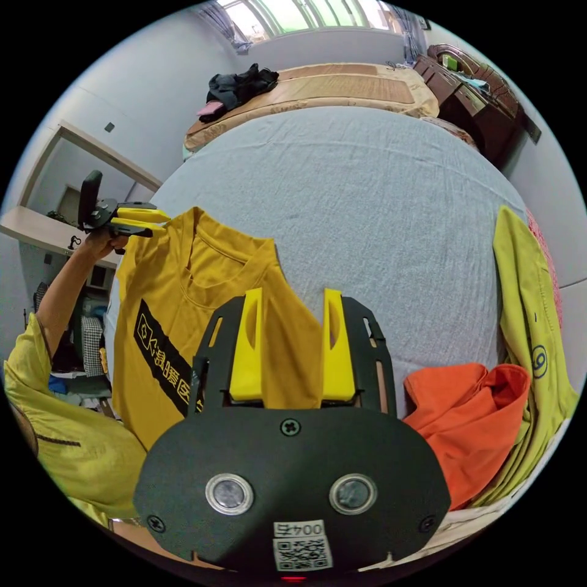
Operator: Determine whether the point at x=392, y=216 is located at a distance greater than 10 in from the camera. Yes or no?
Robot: no
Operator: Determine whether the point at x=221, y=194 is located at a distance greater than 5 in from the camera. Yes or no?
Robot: yes
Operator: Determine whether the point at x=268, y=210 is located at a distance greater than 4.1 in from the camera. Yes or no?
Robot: yes
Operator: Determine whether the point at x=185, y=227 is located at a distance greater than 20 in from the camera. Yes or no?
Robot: no
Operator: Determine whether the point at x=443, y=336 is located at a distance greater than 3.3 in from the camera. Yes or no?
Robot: yes
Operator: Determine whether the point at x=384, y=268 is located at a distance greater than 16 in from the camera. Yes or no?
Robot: no
